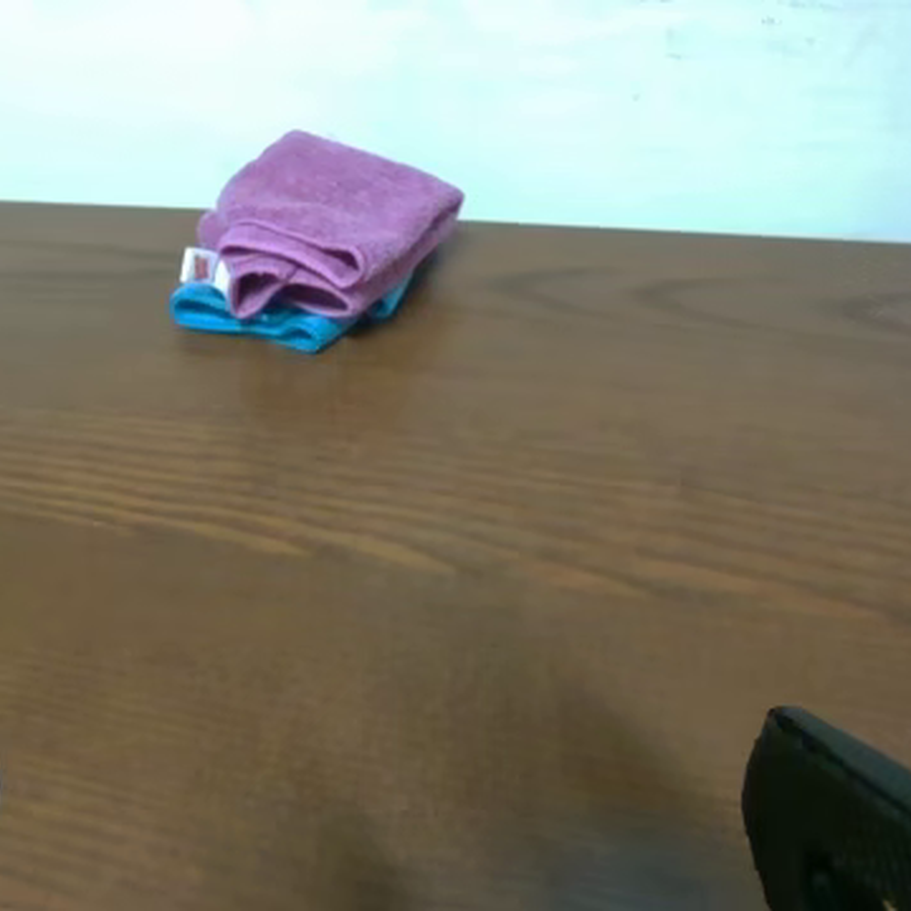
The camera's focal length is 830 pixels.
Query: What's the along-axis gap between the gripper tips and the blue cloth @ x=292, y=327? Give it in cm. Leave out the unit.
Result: 37.6
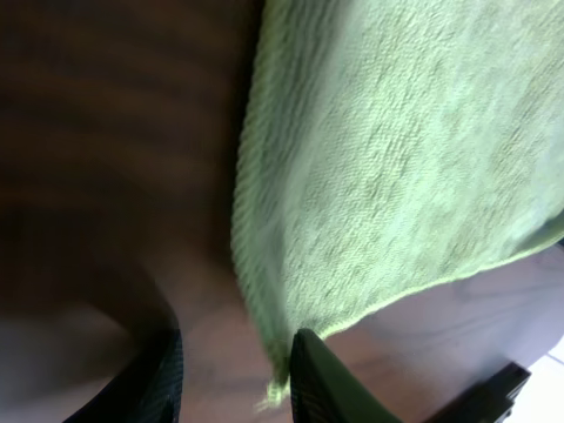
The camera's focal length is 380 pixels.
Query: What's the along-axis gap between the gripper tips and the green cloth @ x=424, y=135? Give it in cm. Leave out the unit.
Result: 4.7
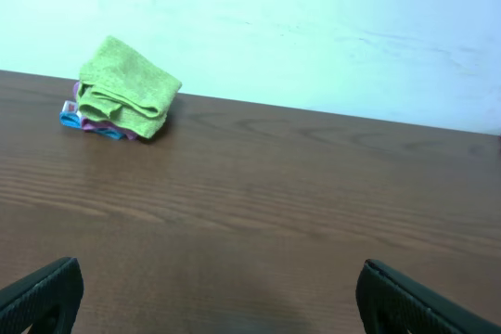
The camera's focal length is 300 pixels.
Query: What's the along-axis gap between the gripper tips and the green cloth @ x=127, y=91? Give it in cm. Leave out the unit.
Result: 34.3
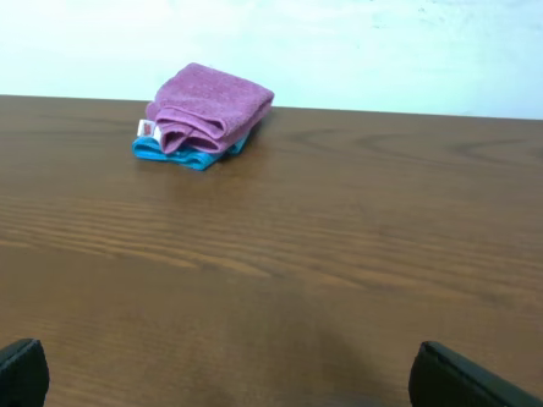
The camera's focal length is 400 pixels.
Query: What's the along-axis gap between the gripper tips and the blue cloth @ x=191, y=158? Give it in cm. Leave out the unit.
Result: 37.7
